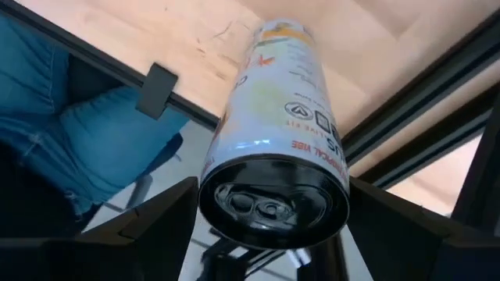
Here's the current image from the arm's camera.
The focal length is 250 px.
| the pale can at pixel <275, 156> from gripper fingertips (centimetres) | 2.7 |
